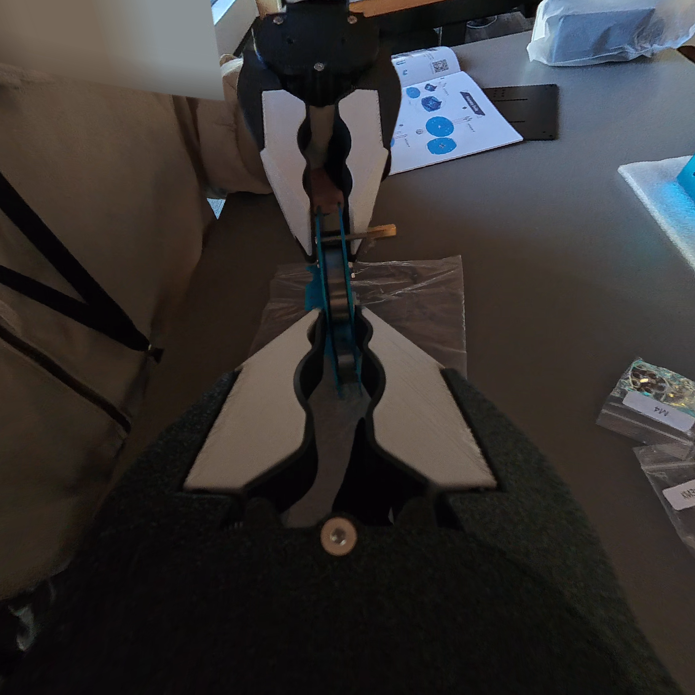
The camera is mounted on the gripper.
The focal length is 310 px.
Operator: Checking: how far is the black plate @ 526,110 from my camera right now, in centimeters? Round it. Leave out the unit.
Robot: 38
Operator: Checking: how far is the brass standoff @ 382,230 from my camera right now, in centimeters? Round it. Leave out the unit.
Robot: 15
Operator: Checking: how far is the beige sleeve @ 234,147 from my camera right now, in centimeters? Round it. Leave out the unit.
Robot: 32
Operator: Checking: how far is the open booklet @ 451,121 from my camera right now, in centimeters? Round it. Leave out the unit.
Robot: 39
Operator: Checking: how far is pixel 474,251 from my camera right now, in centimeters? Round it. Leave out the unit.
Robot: 28
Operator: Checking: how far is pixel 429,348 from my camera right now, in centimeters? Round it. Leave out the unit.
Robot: 24
